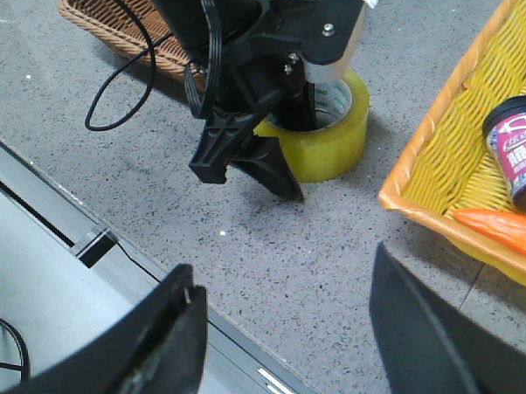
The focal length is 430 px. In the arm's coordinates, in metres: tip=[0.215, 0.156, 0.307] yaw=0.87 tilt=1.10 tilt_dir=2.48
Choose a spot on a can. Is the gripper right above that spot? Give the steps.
Can: pixel (519, 129)
Where the gripper would land: below the image
Error right in the image ≈ 0.164 m
Error up in the image ≈ 0.184 m
Image right, in the arm's axes = (cos(yaw), sin(yaw)) = (cos(0.87), sin(0.87)) = (0.645, 0.764)
Image up, in the arm's axes = (-sin(yaw), cos(yaw)) = (-0.764, 0.645)
Move = error right × image right + error up × image up = 0.164 × (0.645, 0.764) + 0.184 × (-0.764, 0.645) = (-0.035, 0.244) m
New position = tip + move = (0.215, 0.156) + (-0.035, 0.244) = (0.180, 0.400) m
Length of the move = √((-0.035)² + 0.244²) = 0.246 m
Lined up (within 0.02 m)? 0.246 ≥ 0.02, so no
